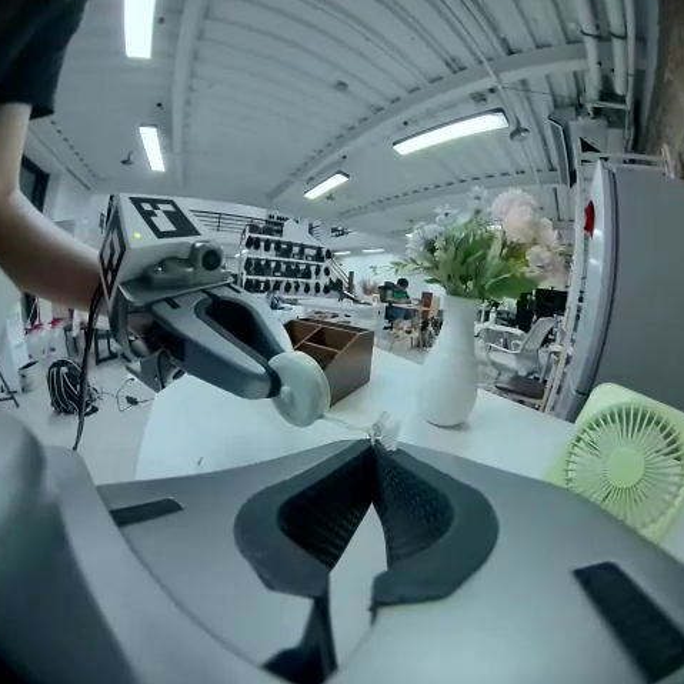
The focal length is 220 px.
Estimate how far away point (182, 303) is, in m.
0.128
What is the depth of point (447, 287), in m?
0.299
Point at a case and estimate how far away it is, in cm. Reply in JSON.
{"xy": [297, 387], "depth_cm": 12.6}
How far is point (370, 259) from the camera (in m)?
4.617
